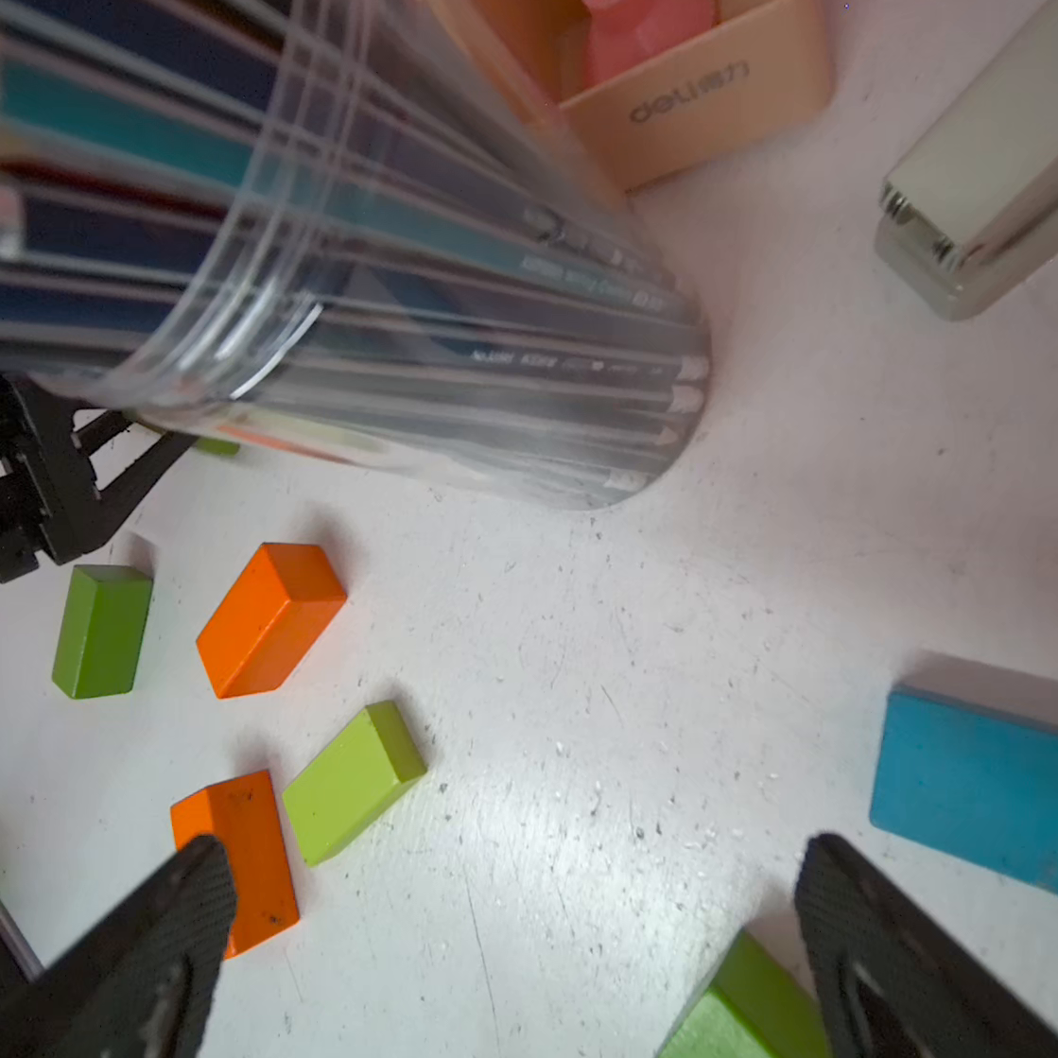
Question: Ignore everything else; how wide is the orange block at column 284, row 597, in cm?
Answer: ~3.9cm

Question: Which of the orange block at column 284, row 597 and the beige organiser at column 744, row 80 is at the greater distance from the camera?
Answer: the orange block

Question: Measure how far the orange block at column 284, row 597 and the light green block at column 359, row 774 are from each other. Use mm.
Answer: ~69mm

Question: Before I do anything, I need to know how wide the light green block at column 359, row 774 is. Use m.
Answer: ~0.033m

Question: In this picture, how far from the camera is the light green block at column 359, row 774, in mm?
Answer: ~235mm

